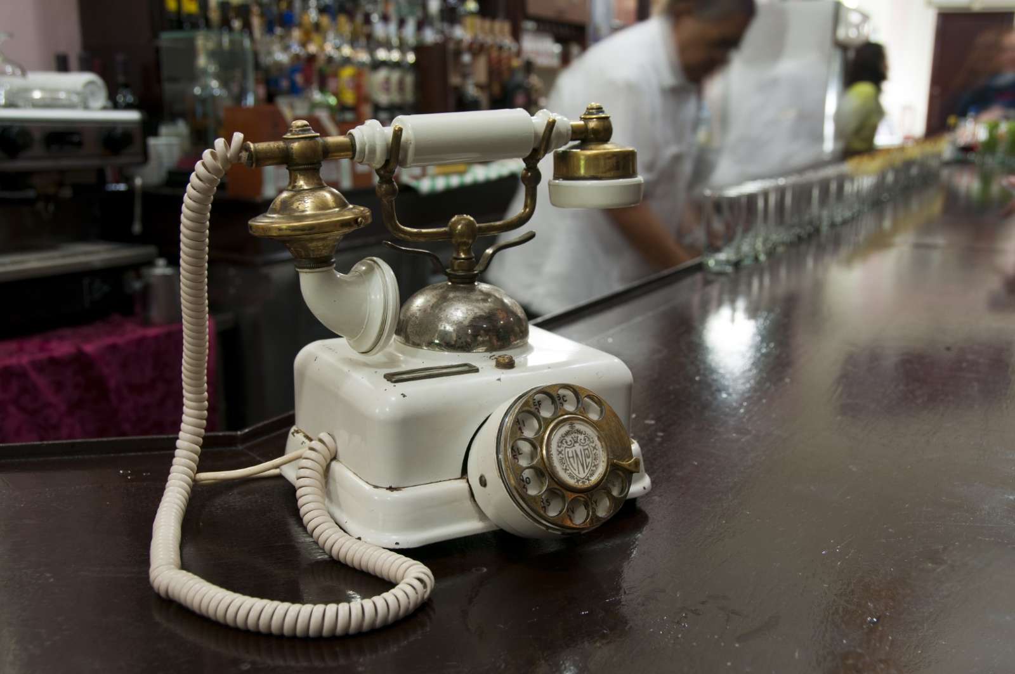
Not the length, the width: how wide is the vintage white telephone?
255mm

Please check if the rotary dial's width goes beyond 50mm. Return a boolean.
true

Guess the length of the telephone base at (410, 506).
186mm

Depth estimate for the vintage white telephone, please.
735mm

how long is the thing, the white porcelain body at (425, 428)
187mm

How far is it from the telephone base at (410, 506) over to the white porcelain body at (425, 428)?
40mm

